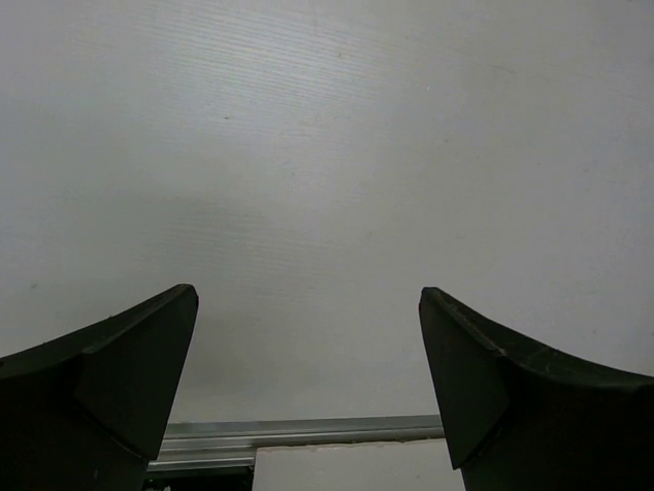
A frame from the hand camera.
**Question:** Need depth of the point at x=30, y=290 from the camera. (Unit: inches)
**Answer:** 13.2 in

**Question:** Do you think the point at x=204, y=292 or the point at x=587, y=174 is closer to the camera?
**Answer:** the point at x=204, y=292

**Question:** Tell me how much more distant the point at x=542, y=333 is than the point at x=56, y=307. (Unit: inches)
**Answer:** 5.6 in

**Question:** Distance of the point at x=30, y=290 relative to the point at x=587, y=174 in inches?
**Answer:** 22.5 in

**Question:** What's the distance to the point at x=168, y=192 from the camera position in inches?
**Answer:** 13.8 in

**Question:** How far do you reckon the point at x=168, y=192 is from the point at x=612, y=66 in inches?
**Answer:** 18.8 in

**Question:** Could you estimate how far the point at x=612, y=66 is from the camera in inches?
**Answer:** 17.3 in

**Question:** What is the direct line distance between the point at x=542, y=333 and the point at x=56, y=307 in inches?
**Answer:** 20.3 in

